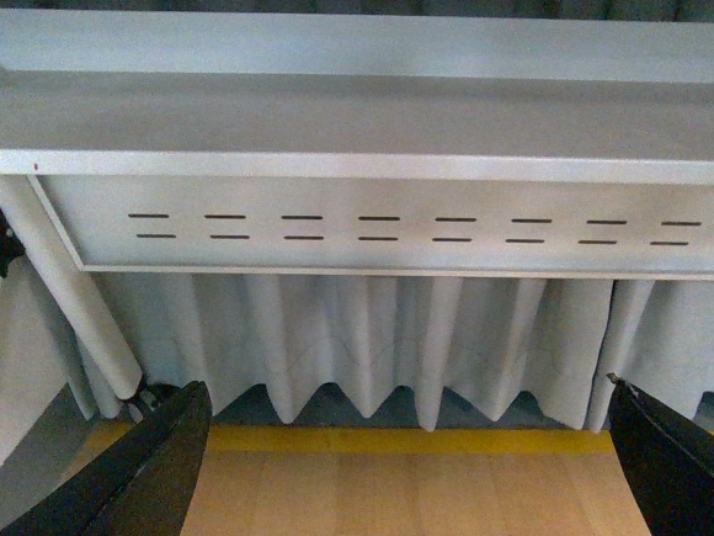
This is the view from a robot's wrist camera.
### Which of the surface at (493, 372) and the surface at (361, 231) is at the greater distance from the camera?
The surface at (493, 372).

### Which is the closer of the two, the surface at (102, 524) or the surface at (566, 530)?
The surface at (102, 524).

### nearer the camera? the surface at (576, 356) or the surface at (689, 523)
The surface at (689, 523).

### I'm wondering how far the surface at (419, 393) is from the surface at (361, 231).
0.371 meters.

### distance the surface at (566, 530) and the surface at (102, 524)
0.771 meters.

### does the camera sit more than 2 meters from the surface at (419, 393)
No.

